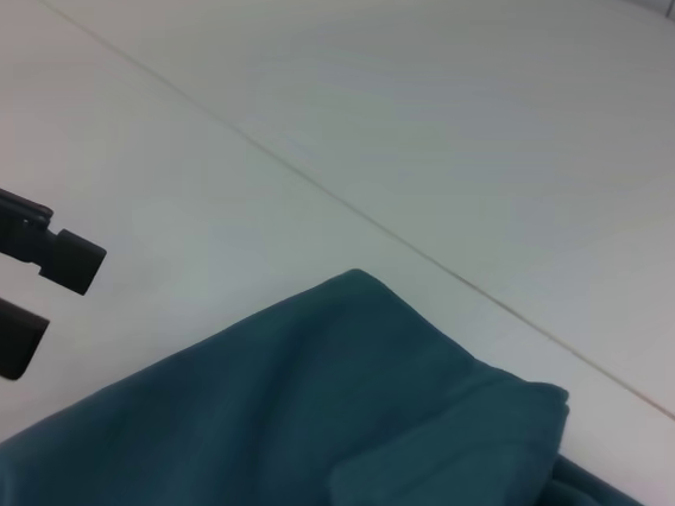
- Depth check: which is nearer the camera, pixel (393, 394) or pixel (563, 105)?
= pixel (393, 394)
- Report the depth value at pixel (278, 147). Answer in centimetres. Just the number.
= 53.5
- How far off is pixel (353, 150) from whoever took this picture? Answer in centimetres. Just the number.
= 54.4
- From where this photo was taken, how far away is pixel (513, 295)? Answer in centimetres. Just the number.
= 42.6
